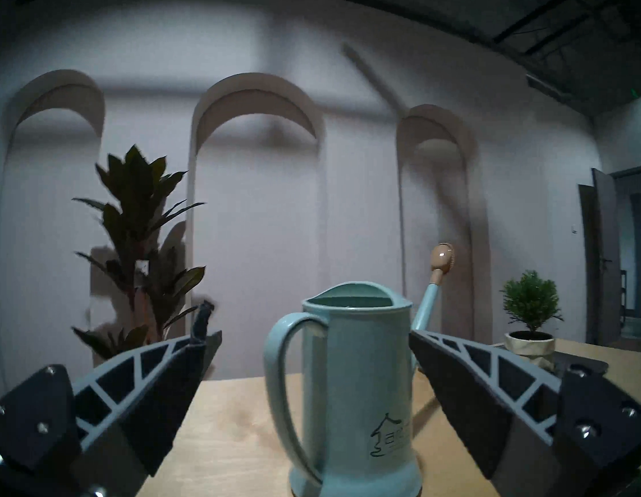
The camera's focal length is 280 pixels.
Prompt: What's the as-the-crow-flies distance from the surface at (125, 44) to the surface at (424, 195)? A rough figure will do.
Response: approx. 2.3 meters

Prompt: What is the depth value of the surface at (285, 212)? A rough figure will do.
Response: approx. 1.8 meters

Prompt: Find out if the surface at (226, 280) is farther than 2.8 meters from the camera
Response: no

Prompt: Farther one, the surface at (142, 240) or the surface at (424, 195)?
Response: the surface at (424, 195)

Prompt: What's the distance between the surface at (513, 127) and the surface at (285, 212)? A rough figure will do.
Response: approx. 2.1 meters

Prompt: Need to know the nearer one: the surface at (513, 127) or the surface at (125, 44).
Response: the surface at (125, 44)

Prompt: Please report the distance between the lens and the surface at (109, 314). A rough figure will do.
Response: approx. 1.3 meters

